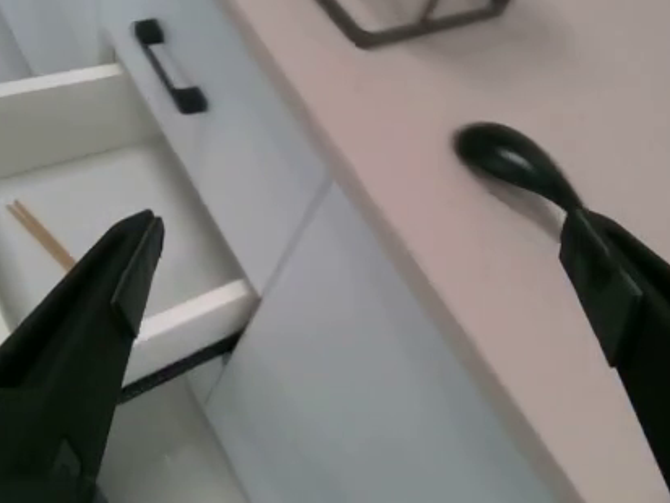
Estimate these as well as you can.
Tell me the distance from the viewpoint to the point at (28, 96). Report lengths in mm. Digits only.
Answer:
556
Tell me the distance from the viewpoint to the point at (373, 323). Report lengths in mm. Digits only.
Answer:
330
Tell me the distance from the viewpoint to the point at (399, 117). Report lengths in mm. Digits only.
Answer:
308
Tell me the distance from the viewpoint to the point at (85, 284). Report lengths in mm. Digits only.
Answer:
95
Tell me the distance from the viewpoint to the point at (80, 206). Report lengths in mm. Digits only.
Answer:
648
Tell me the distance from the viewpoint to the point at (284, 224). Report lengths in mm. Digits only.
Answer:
385
